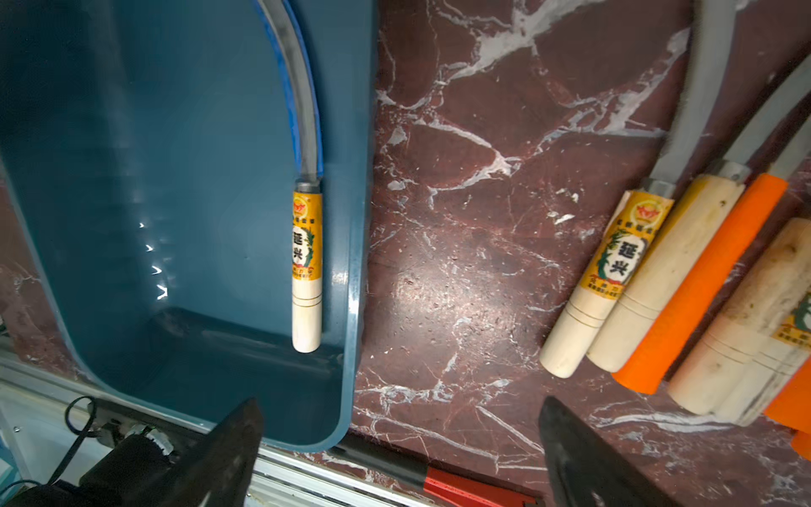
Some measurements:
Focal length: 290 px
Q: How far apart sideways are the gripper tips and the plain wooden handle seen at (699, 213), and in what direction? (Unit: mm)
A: right 170 mm
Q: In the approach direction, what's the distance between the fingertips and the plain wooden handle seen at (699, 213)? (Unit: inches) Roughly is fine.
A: about 4 in
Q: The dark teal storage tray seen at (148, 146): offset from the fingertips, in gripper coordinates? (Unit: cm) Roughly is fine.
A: left 21 cm / up 5 cm / forward 19 cm
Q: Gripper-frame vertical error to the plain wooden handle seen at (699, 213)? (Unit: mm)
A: up 32 mm
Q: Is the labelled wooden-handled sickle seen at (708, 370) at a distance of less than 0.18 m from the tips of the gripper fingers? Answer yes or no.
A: no
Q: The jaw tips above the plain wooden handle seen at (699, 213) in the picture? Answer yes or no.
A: no
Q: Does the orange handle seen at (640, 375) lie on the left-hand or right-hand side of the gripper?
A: right
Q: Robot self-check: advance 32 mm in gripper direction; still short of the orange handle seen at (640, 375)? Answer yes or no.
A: yes
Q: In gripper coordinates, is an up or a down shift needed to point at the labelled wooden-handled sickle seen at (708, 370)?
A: down
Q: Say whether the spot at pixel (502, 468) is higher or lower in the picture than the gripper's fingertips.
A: lower
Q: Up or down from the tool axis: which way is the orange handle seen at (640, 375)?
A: down
